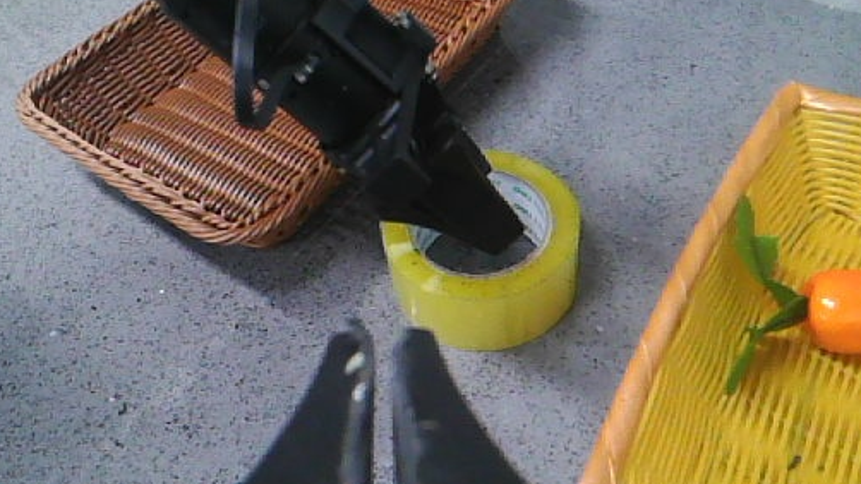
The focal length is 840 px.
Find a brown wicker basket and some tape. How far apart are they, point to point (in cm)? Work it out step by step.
Brown wicker basket: pixel (134, 102), depth ~ 63.3 cm
Tape: pixel (481, 304), depth ~ 44.1 cm
Offset across the image ~ 26.5 cm
Depth offset = 63.3 - 44.1 = 19.2 cm
Straight-line distance = sqrt(offset across the image**2 + depth offset**2) = sqrt(26.5**2 + 19.2**2) = 32.7 cm
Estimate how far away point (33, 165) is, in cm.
62.8
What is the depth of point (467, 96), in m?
0.612
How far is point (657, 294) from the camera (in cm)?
47.4
